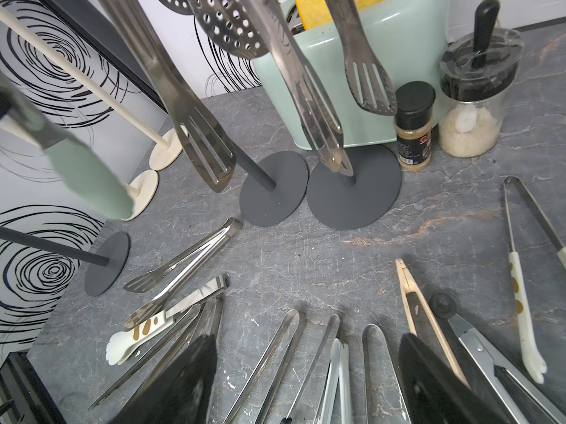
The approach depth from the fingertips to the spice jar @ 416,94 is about 19.8 cm.
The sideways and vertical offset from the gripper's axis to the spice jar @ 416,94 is 10.7 cm to the right and 7.9 cm up.
